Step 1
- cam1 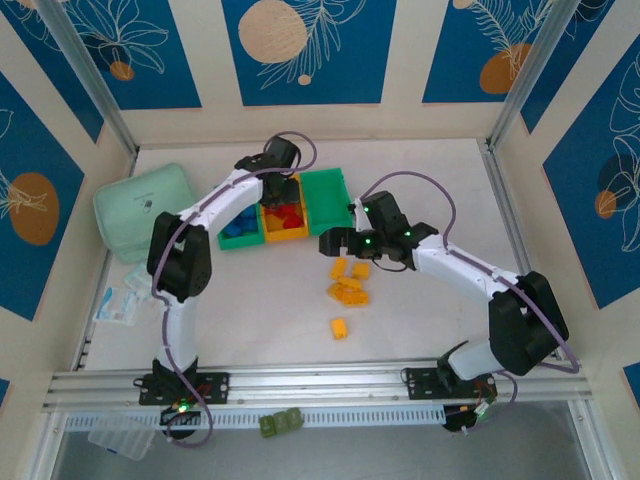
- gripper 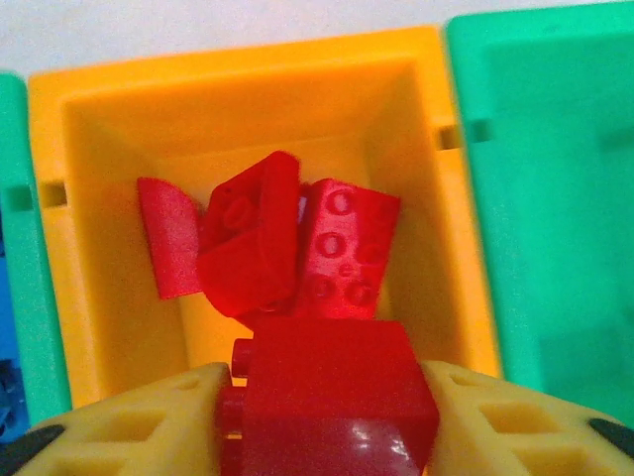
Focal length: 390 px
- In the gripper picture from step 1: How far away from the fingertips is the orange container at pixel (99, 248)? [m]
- ~0.075 meters
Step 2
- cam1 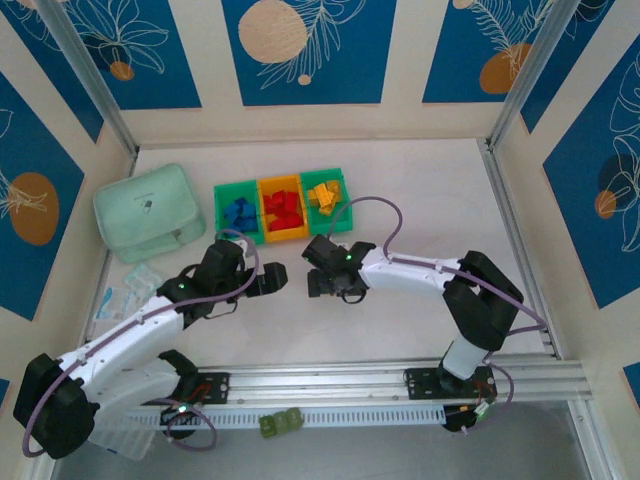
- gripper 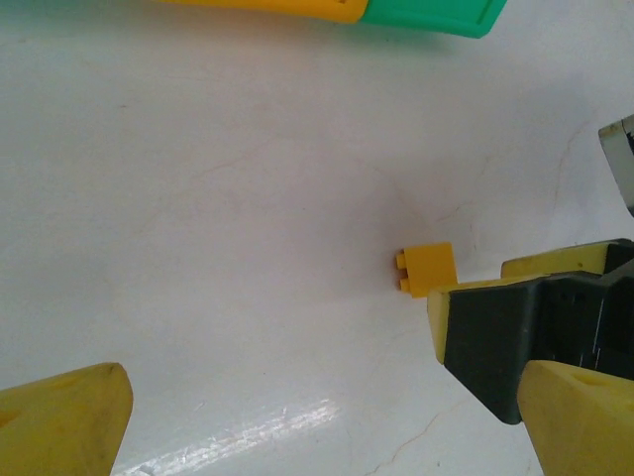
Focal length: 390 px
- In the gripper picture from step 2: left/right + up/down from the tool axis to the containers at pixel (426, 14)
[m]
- right 0.064 meters; up 0.093 meters
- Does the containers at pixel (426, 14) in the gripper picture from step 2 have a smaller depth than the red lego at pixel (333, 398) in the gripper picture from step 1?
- nope
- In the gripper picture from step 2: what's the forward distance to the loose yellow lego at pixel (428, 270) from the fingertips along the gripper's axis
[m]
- ~0.141 meters
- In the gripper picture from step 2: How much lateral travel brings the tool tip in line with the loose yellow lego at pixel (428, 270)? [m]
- right 0.067 meters
